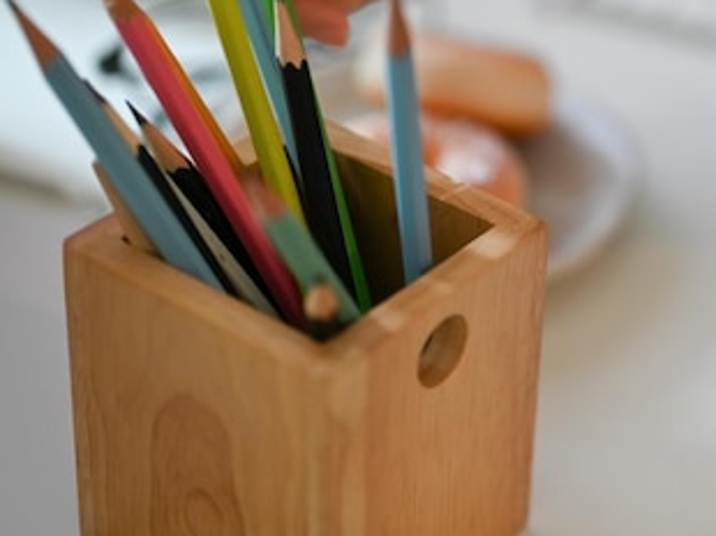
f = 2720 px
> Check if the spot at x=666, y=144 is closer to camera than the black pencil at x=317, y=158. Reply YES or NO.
NO
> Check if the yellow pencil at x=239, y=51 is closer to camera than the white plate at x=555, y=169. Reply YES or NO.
YES
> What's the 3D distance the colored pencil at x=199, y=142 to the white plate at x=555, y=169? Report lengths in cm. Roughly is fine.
33cm
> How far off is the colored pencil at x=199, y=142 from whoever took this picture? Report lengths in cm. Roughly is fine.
64cm
